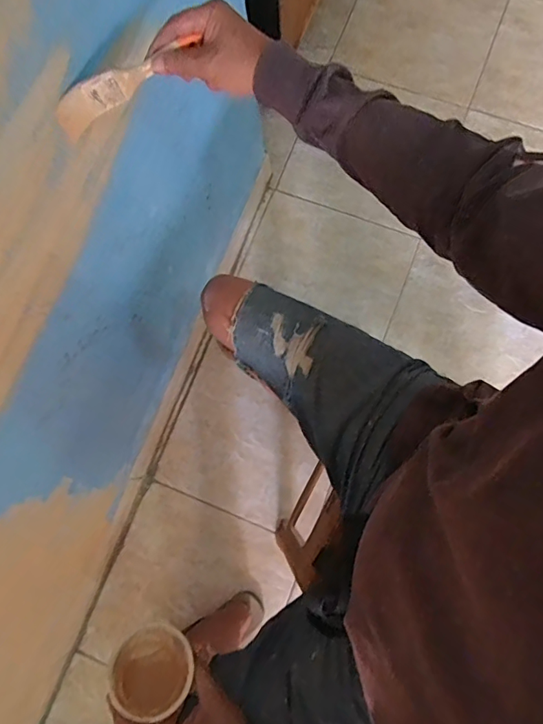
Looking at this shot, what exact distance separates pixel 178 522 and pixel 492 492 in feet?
3.10

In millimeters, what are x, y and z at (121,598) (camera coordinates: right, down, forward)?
(-344, 545, 1086)

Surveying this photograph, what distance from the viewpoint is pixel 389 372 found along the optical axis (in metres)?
0.57

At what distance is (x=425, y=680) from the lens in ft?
0.92

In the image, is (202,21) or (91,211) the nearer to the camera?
(202,21)

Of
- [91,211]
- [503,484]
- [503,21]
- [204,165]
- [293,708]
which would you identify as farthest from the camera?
[503,21]

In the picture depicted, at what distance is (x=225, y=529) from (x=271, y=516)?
11.0cm

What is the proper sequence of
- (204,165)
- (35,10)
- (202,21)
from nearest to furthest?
(35,10), (202,21), (204,165)

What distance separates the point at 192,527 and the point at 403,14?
146.3cm

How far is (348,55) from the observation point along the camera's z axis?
4.400 feet

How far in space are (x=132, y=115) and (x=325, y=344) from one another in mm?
380

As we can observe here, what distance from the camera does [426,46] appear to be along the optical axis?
4.272 feet

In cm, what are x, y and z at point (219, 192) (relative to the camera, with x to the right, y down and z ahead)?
(-10.5, -34.3, 95.5)

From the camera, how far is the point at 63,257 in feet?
1.88

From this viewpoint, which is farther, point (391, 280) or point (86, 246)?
point (391, 280)

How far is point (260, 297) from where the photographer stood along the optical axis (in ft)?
2.07

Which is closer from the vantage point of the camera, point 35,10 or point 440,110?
point 35,10

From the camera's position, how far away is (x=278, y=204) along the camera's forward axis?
1236 millimetres

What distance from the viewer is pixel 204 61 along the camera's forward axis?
1.521 feet

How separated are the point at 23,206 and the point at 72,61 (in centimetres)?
15.0

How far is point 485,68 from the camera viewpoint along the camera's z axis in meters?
1.29

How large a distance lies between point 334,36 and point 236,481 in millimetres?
1238

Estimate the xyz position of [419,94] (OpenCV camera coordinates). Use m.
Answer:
(0.419, -0.760, 1.339)
